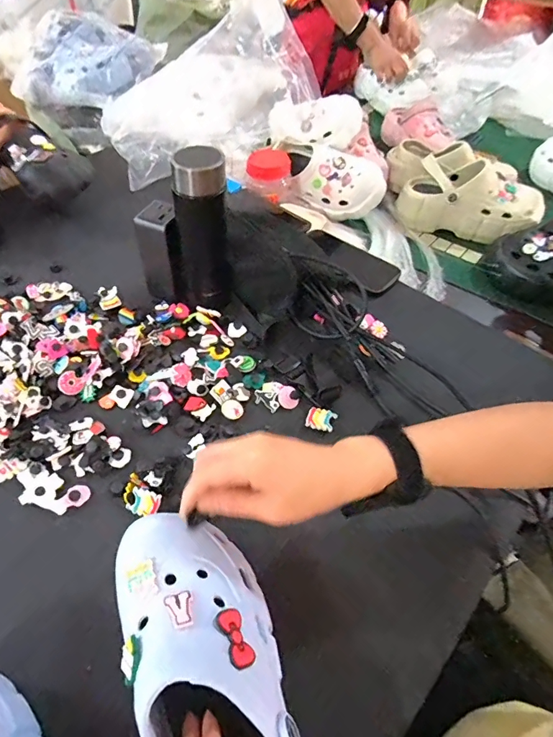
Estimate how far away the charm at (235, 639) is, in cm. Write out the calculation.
Endpoints: (224, 609), (247, 668)
True size ≈ 4.2 cm
Size in pixels = √((247 − 224)² + (668 − 609)²) = 63 px
Focal length ≈ 420 px
Distance from the camera = focal length × true size / size in pixels = 420 × 4.2 / 63 = 28.0 cm
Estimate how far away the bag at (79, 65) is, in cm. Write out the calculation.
Endpoints: (22, 60), (162, 60)
True size ≈ 35.2 cm
Size in pixels = 162 − 22 = 140 px
Distance from the camera = focal length × true size / size in pixels = 420 × 35.2 / 140 = 105.6 cm
